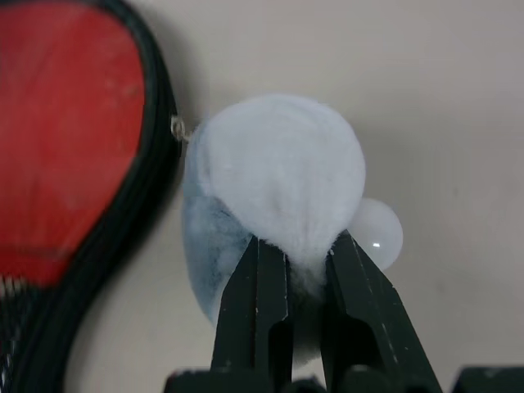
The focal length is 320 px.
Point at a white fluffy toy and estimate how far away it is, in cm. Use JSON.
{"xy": [275, 173], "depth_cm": 7.8}
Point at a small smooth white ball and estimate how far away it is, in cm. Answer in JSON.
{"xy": [375, 228], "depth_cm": 10.5}
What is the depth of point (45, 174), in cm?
15.5
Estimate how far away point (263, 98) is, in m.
0.094
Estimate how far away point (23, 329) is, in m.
0.139
